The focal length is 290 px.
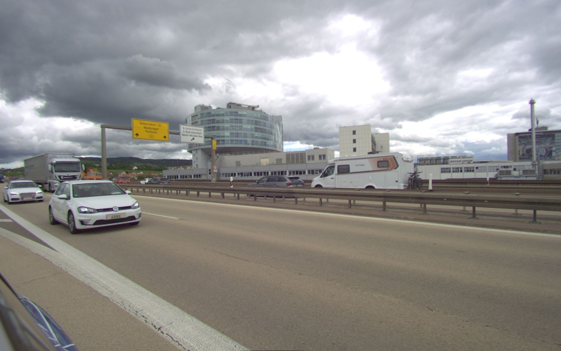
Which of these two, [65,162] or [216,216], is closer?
[216,216]

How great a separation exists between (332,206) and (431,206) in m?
3.56

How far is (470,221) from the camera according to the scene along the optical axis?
767 centimetres

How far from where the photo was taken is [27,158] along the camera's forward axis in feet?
119

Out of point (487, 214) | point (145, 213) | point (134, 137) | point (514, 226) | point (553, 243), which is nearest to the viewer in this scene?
point (553, 243)

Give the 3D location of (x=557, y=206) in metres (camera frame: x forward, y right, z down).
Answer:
(6.94, 6.71, 0.73)

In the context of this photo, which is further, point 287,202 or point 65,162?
point 65,162

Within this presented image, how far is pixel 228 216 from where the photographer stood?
10155 mm

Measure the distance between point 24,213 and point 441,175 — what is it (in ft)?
67.4

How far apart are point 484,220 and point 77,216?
11417 millimetres

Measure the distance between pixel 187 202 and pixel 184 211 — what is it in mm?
4048

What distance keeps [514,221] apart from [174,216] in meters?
10.1

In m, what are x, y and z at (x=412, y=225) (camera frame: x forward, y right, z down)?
(7.48, 3.49, 1.28)

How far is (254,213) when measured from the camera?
10.6 meters

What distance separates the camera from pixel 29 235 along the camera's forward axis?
7.90 meters

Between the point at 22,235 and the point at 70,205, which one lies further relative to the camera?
the point at 70,205

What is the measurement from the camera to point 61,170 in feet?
98.2

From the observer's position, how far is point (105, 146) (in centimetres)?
3296

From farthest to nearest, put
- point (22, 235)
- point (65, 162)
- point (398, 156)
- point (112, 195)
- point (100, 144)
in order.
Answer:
1. point (100, 144)
2. point (65, 162)
3. point (398, 156)
4. point (112, 195)
5. point (22, 235)

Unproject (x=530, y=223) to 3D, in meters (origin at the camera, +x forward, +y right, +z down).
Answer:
(7.07, 6.16, 1.15)

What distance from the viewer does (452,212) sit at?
29.8 feet

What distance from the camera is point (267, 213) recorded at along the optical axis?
34.5ft

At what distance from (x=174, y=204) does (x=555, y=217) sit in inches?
561
